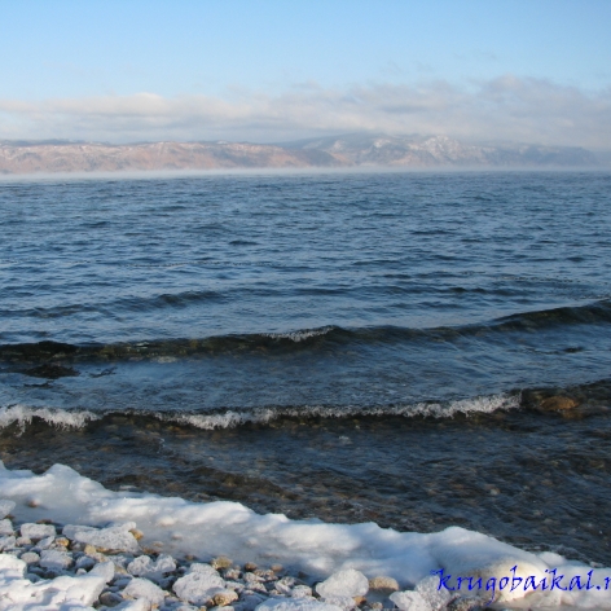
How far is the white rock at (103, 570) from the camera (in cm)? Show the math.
Edges: (88, 573), (114, 573)
True size ≈ 20.9 cm
Size in pixels = 114 - 88 = 26 px
Focal length ≈ 590 px
Depth = focal length * true size / size in pixels = 590 * 20.9 / 26 = 474.3 cm
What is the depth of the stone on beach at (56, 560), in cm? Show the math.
Edges: (40, 555), (72, 560)
True size ≈ 27.2 cm
Size in pixels = sqrt((72 - 40)^2 + (560 - 555)^2) = 32 px
Depth = focal length * true size / size in pixels = 590 * 27.2 / 32 = 501.5 cm
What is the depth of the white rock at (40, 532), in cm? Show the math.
Edges: (19, 530), (56, 533)
True size ≈ 33.5 cm
Size in pixels = sqrt((56 - 19)^2 + (533 - 530)^2) = 37 px
Depth = focal length * true size / size in pixels = 590 * 33.5 / 37 = 534.2 cm
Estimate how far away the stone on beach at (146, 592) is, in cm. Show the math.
Edges: (124, 588), (164, 602)
True size ≈ 31.7 cm
Size in pixels = sqrt((164 - 124)^2 + (602 - 588)^2) = 42 px
Depth = focal length * true size / size in pixels = 590 * 31.7 / 42 = 445.3 cm
